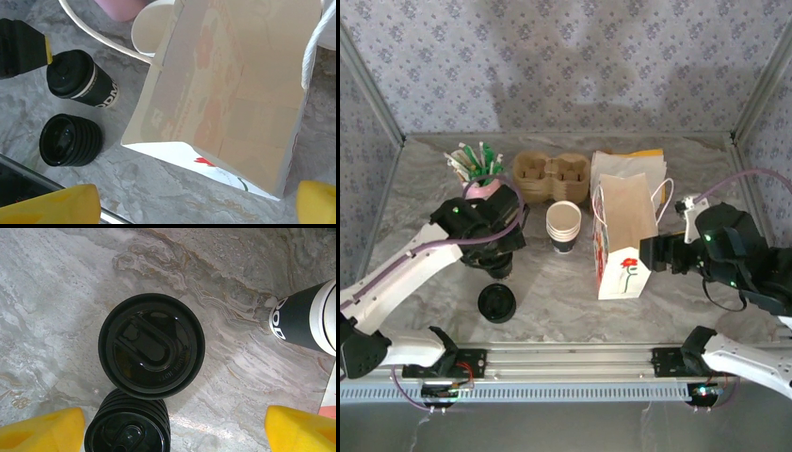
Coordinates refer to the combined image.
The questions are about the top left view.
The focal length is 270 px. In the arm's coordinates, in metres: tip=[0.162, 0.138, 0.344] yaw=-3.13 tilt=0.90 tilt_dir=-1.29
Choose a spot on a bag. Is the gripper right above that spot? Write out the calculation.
Bag: pixel (242, 60)
Spot straight below the gripper: (272, 206)
Gap right in the image: about -0.018 m
Gap up in the image: about 0.228 m
Image right, in the arm's axes = (cos(yaw), sin(yaw)) = (cos(-3.13), sin(-3.13)) = (-1.000, -0.012)
Image up, in the arm's axes = (-sin(yaw), cos(yaw)) = (0.012, -1.000)
Move = gap right * image right + gap up * image up = -0.018 * (-1.000, -0.012) + 0.228 * (0.012, -1.000) = (0.021, -0.228) m
New position = tip + move = (0.162, 0.138) + (0.021, -0.228) = (0.183, -0.090) m
Length of the move = sqrt(0.021^2 + (-0.228)^2) = 0.229 m
Lined up (within 0.02 m)? 0.229 >= 0.02, so no
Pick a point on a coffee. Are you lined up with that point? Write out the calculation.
Coffee: pixel (81, 82)
Spot straight below the gripper: (272, 206)
Gap right in the image: about -0.268 m
Gap up in the image: about 0.191 m
Image right, in the arm's axes = (cos(yaw), sin(yaw)) = (cos(-3.13), sin(-3.13)) = (-1.000, -0.012)
Image up, in the arm's axes = (-sin(yaw), cos(yaw)) = (0.012, -1.000)
Move = gap right * image right + gap up * image up = -0.268 * (-1.000, -0.012) + 0.191 * (0.012, -1.000) = (0.270, -0.188) m
New position = tip + move = (0.162, 0.138) + (0.270, -0.188) = (0.432, -0.050) m
Length of the move = sqrt(0.270^2 + (-0.188)^2) = 0.329 m
Lined up (within 0.02 m)? 0.329 >= 0.02, so no
